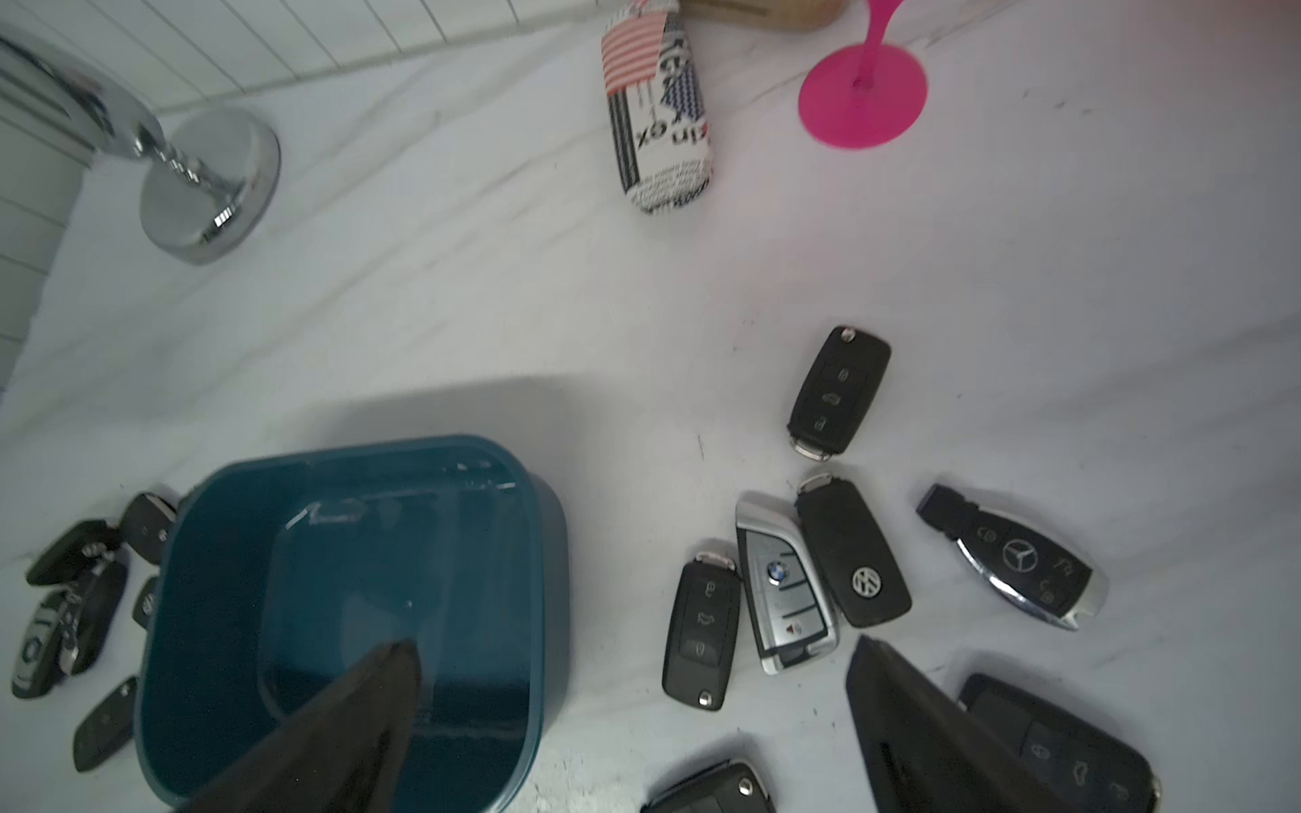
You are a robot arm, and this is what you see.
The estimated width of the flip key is 3 cm.
